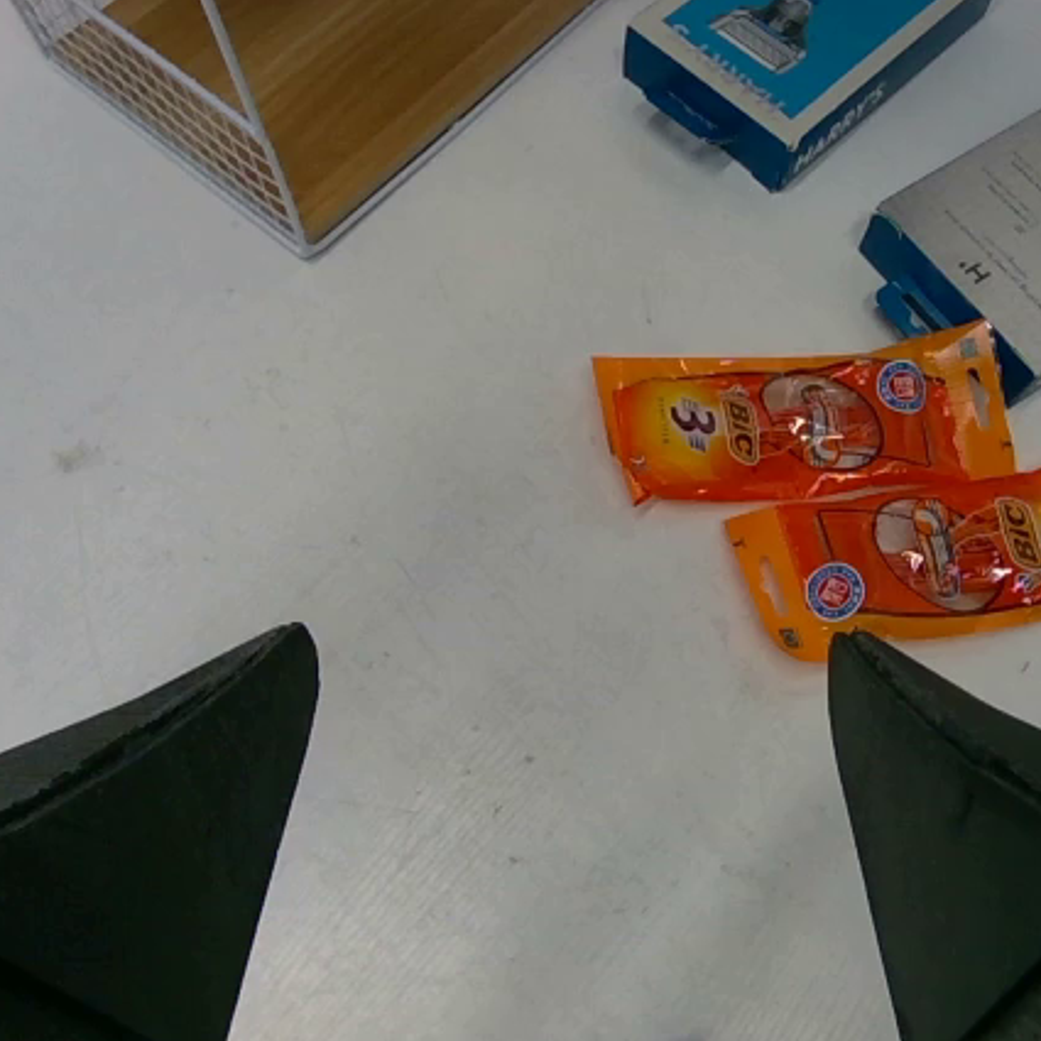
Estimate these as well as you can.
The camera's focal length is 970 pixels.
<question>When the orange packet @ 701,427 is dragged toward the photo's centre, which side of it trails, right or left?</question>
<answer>right</answer>
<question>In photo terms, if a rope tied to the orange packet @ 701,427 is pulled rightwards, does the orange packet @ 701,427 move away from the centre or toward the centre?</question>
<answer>away from the centre</answer>
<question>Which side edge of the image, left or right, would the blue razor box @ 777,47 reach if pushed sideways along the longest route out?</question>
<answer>left</answer>
